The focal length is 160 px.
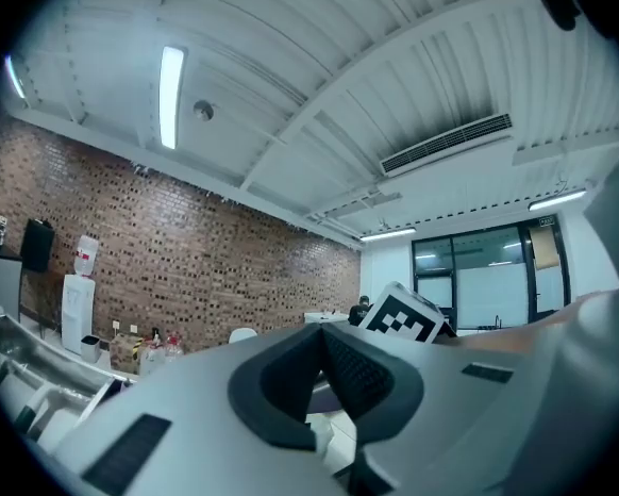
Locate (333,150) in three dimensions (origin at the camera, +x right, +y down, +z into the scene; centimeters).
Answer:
(36.6, -155.3, 228.0)

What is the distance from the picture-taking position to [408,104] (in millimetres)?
1333

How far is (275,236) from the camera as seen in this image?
3.595 metres

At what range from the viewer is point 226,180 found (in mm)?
3005

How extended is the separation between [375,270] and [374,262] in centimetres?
27.8

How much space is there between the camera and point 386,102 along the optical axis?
1.393m

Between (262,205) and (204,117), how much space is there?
6.838 ft

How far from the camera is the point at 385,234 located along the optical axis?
3.721 m

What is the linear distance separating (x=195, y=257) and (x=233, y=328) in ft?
4.957

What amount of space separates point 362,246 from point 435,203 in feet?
8.652

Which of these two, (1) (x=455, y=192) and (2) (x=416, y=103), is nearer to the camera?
(2) (x=416, y=103)

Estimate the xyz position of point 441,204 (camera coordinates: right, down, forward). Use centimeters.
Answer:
(312.1, -100.6, 300.7)

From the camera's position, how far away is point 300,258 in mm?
3940

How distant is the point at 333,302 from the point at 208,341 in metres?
3.221

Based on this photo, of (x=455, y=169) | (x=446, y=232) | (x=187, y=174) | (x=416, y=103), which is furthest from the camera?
(x=446, y=232)

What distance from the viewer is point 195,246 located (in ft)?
8.417

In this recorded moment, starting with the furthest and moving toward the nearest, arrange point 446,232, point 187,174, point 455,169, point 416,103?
point 446,232
point 187,174
point 455,169
point 416,103

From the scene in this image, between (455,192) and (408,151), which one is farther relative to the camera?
(455,192)

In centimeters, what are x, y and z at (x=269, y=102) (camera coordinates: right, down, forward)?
(-55.2, -188.1, 161.7)

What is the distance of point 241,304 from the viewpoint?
2.972m

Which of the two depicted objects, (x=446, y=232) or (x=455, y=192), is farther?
(x=446, y=232)

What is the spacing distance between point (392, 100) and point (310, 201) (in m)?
2.708

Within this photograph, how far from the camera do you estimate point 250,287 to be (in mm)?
3117
